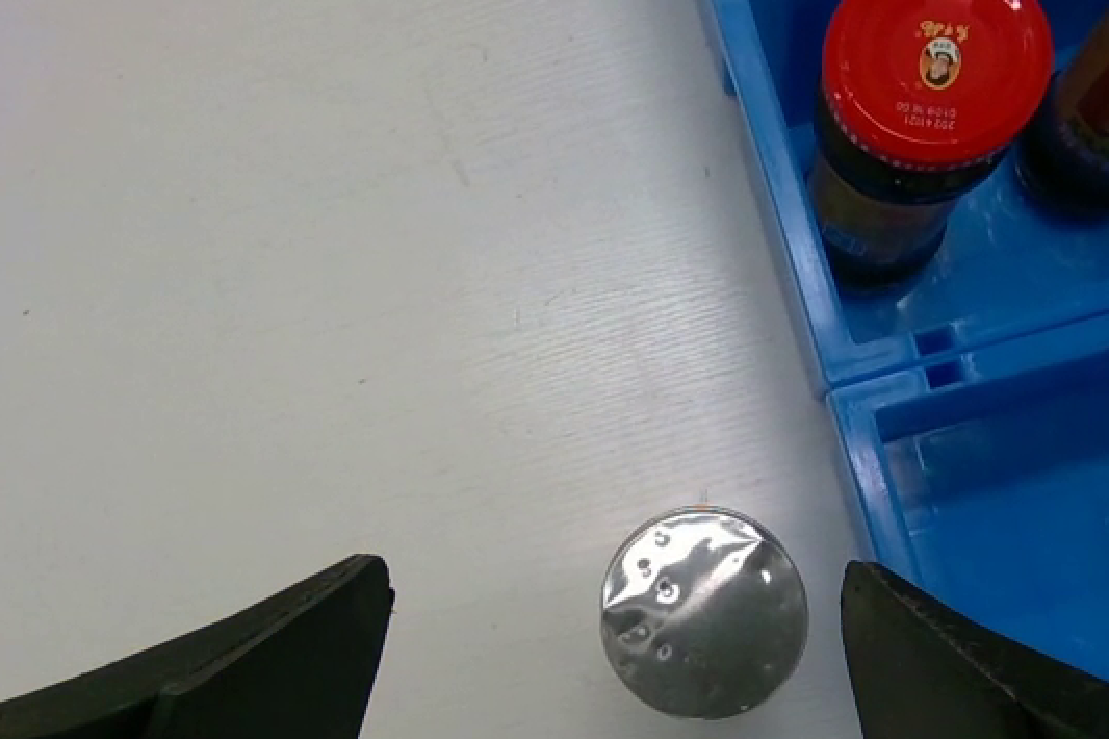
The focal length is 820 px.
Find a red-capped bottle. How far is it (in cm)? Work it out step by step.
Location: (935, 63)
Edges: (816, 132), (1018, 132)
Apparent size = 1018 − 816 = 202 px
Real size ≈ 5.9 cm
Distance = focal length × real size ÷ apparent size = 820 × 5.9 ÷ 202 = 24.0 cm
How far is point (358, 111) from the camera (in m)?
0.403
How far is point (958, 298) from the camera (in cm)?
36.4
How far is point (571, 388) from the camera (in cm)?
38.2
